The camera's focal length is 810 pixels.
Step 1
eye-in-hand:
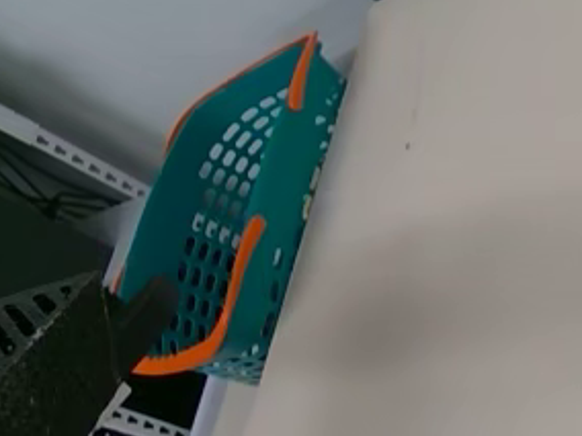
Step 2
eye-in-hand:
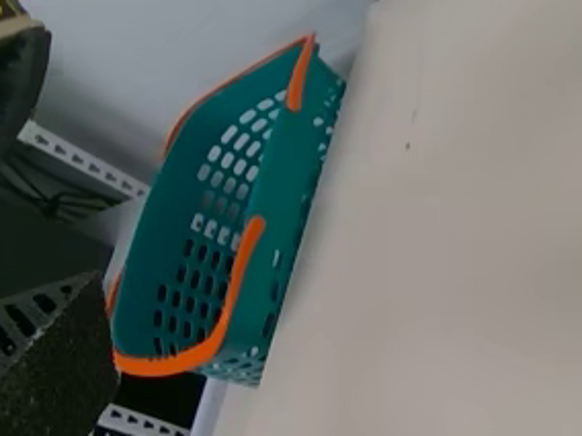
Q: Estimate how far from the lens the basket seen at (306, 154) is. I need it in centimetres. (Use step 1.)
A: Close to 83.7 cm.
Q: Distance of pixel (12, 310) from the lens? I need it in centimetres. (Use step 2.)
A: Approximately 10.7 cm.
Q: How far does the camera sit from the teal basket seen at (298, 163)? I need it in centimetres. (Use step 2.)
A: I'd estimate 82.8 cm.
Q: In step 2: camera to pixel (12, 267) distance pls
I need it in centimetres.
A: Close to 134.9 cm.
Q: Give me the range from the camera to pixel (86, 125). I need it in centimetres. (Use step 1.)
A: It's 153.5 cm away.
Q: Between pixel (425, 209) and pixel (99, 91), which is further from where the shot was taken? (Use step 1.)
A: That's pixel (99, 91).
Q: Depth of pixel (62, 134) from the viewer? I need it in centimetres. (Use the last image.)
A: Pixel (62, 134) sits about 159.1 cm away.
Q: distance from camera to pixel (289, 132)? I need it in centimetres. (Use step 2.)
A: Around 82.8 cm.
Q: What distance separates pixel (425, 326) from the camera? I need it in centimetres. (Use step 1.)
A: The camera is 60.7 cm from pixel (425, 326).
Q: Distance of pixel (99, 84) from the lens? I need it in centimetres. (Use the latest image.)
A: Its depth is about 138.5 cm.
